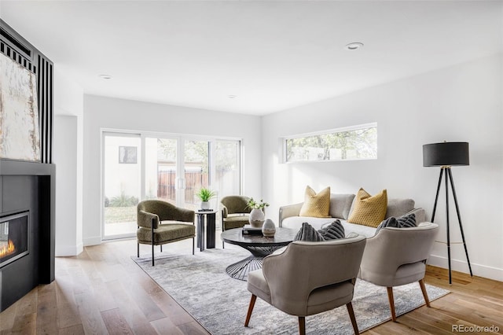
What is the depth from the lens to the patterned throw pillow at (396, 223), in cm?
276.3
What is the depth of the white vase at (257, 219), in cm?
401.6
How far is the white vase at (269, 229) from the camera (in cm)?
371.1
